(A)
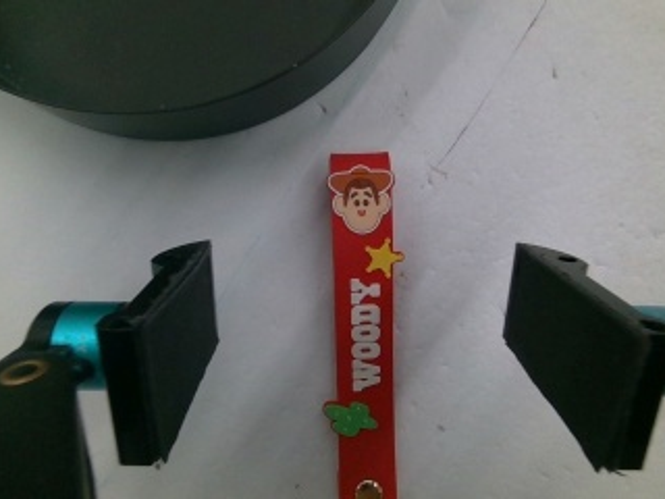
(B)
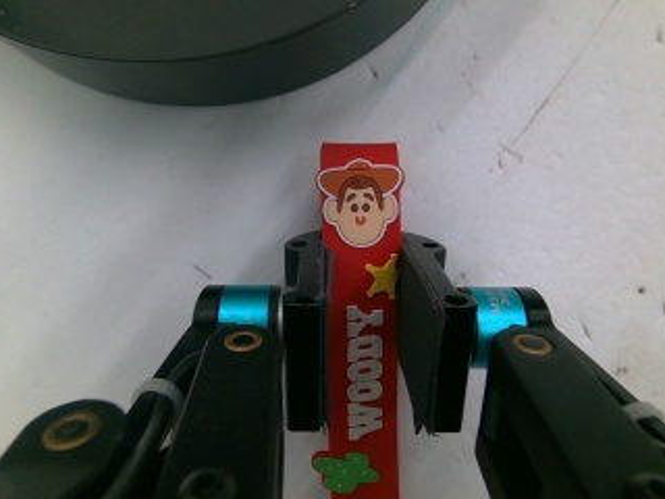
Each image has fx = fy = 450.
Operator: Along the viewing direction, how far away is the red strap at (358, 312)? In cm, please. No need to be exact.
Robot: approximately 9 cm
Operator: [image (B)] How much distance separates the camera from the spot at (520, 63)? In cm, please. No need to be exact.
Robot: approximately 11 cm
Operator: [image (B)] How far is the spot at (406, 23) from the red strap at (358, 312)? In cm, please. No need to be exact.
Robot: approximately 7 cm
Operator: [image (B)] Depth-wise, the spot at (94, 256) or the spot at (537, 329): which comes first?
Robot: the spot at (537, 329)
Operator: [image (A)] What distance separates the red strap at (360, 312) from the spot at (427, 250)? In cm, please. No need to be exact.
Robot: approximately 3 cm
